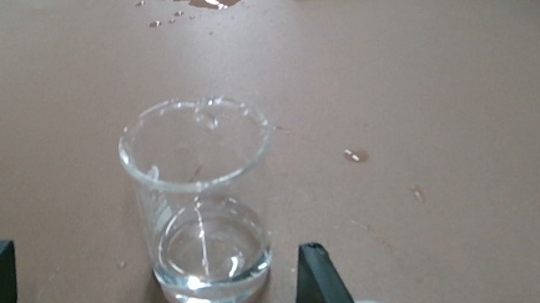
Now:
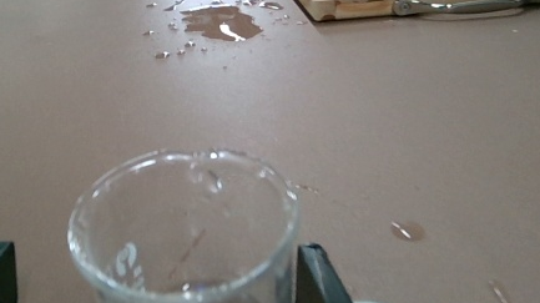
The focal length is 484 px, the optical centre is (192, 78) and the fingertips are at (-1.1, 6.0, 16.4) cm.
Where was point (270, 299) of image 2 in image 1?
[254, 205]
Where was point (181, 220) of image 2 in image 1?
[189, 151]
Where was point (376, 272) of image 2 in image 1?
[330, 185]
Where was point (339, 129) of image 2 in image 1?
[307, 81]
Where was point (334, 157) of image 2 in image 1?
[303, 104]
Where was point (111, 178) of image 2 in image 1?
[142, 119]
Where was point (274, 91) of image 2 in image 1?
[254, 52]
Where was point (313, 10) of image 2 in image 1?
out of view
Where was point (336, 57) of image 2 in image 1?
[306, 21]
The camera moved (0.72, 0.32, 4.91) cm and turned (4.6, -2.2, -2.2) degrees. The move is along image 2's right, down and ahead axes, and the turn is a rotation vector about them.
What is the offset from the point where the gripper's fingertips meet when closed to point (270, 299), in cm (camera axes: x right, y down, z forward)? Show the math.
Same point in image 1: (254, 205)
Lens distortion: small
Corrected for the turn = (254, 205) rotated by (-4.6, 2.2, 2.2) degrees = (269, 251)
Shift in y = 251 - 299 = -48 px
Pixels from centre = 251 - 78 = 173 px
Depth = (focal length × move down - pixels from centre × move ahead) / shift = (484 × 0.32 - 173 × 4.91) / (-48) = (154.88 - 849.43) / (-48) = -694.55 / (-48) = 14.5 cm
Right of the camera = (x - centre x) × depth / focal length = (270 - 192) × 14.5 / 484 = 2.3 cm
Down from the camera = (y - centre y) × depth / focal length = (299 - 78) × 14.5 / 484 = 6.6 cm
From the fingertips = (right, down, depth) - fingertips = (2.3, 6.6, 14.5) - (-1.1, 6.0, 16.4) = (3.4, 0.6, -1.9) cm
Between the fingers? maybe
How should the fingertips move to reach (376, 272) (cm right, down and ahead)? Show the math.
Same point in image 1: (330, 185)
Lens distortion: small
Corrected for the turn = (330, 185) rotated by (-4.6, 2.2, 2.2) degrees = (348, 234)
Shift in y = 234 - 272 = -38 px
Pixels from centre = 234 - 78 = 156 px
Depth = (focal length × move down - pixels from centre × move ahead) / shift = (484 × 0.32 - 156 × 4.91) / (-38) = (154.88 - 765.96) / (-38) = -611.08 / (-38) = 16.1 cm
Right of the camera = (x - centre x) × depth / focal length = (376 - 192) × 16.1 / 484 = 6.1 cm
Down from the camera = (y - centre y) × depth / focal length = (272 - 78) × 16.1 / 484 = 6.5 cm
From the fingertips = (right, down, depth) - fingertips = (6.1, 6.5, 16.1) - (-1.1, 6.0, 16.4) = (7.2, 0.5, -0.3) cm
Between the fingers? no
